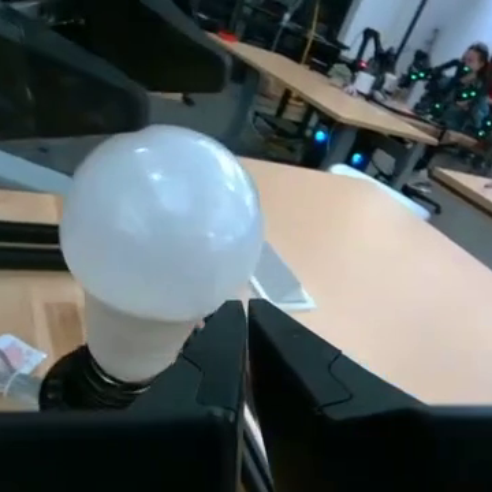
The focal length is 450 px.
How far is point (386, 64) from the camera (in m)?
3.25
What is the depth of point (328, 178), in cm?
123.5
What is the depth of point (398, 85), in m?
3.25
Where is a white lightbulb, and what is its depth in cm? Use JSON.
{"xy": [163, 230], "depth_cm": 11.9}
